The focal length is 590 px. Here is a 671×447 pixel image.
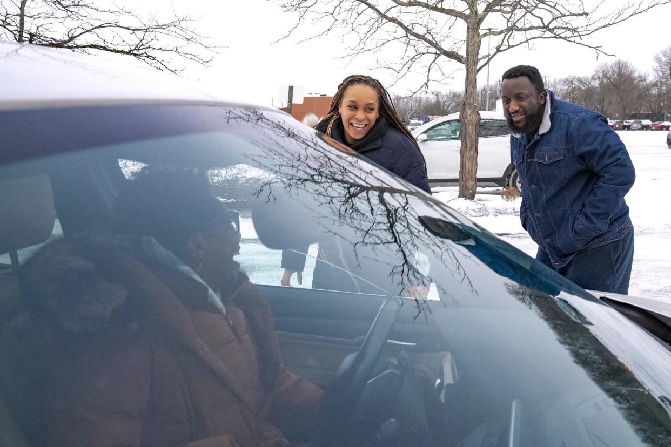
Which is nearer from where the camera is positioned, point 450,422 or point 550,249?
point 450,422

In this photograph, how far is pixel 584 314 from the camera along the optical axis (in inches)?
49.8

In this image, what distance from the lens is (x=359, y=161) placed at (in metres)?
1.58

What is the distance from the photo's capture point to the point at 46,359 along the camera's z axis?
0.77 m

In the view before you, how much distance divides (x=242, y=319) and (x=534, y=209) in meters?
2.39

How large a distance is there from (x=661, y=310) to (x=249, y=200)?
1.16 m

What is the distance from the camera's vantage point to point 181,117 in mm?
1190

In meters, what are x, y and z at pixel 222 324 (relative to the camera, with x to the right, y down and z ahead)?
(-0.17, 0.15, 0.89)

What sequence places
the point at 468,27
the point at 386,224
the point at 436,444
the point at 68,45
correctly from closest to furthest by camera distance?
the point at 436,444
the point at 386,224
the point at 68,45
the point at 468,27

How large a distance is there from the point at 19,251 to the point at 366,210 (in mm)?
669

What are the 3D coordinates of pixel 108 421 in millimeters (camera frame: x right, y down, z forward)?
(-291, 255, 753)

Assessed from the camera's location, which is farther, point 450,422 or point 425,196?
point 425,196

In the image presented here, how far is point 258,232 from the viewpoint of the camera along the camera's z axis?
1.05 m

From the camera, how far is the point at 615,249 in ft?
9.26

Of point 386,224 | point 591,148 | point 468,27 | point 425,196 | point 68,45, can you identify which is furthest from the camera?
point 468,27

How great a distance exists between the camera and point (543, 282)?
133 centimetres

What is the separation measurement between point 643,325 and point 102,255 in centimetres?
133

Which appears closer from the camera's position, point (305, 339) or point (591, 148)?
point (305, 339)

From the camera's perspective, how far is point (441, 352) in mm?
1026

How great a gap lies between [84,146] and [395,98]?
14026 millimetres

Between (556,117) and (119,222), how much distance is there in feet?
7.91

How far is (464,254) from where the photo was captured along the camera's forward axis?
50.8 inches

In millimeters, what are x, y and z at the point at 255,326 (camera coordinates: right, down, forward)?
(-126, 162, 921)
